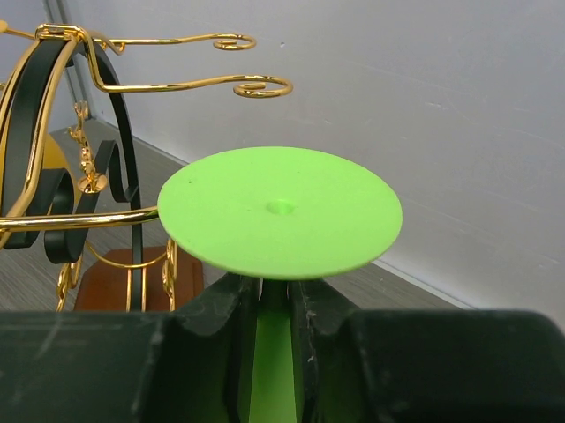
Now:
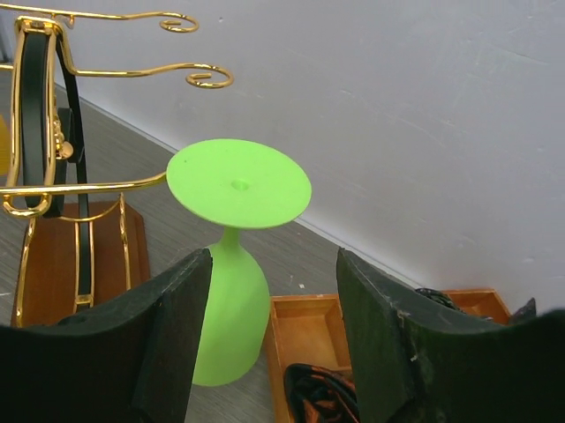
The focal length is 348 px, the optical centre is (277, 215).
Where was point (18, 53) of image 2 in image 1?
[24, 59]
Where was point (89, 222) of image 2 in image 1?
[142, 269]
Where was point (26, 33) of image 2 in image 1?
[42, 40]
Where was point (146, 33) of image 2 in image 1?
[208, 70]
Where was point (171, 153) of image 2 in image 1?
hidden
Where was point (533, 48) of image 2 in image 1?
out of view
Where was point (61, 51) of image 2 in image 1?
[89, 64]
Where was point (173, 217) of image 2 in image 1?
hidden
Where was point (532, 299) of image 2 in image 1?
out of view
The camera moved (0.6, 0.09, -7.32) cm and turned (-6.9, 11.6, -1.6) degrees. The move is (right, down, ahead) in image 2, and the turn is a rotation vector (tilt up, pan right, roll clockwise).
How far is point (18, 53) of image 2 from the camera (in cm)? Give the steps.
Match in image 1: (24, 59)
Lens distortion: small
With the camera's turn undone = (24, 59) rotated by (6.9, -11.6, 1.6) degrees = (-125, -45)
Disparity in x = -125 - 18 = -143 px
Pixels from centre = -125 - 277 = -402 px
Depth = (focal length * move right - pixels from centre * move ahead) / disparity = (348 * 0.6 - (-402) * (-7.32)) / (-143) = (208.8 - 2942.64) / (-143) = -2733.84 / (-143) = 19.1 cm
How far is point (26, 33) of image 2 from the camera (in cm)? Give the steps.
Match in image 1: (42, 40)
Lens distortion: small
With the camera's turn undone = (42, 40) rotated by (6.9, -11.6, 1.6) degrees = (-99, -68)
Disparity in x = -99 - 26 = -125 px
Pixels from centre = -99 - 277 = -376 px
Depth = (focal length * move right - pixels from centre * move ahead) / disparity = (348 * 0.6 - (-376) * (-7.32)) / (-125) = (208.8 - 2752.32) / (-125) = -2543.52 / (-125) = 20.3 cm
